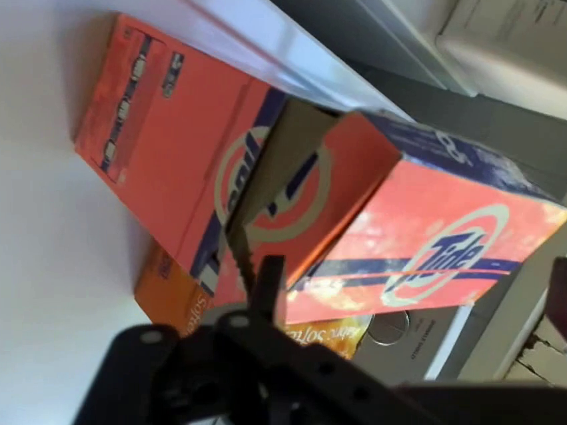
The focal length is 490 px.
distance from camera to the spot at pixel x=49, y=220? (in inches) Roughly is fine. About 14 in
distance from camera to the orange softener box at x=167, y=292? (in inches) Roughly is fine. About 16 in
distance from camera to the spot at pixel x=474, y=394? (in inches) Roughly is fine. About 4 in
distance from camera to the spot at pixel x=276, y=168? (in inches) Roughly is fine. About 8 in
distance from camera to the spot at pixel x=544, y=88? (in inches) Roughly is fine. About 18 in
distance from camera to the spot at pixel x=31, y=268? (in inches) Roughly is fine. About 15 in
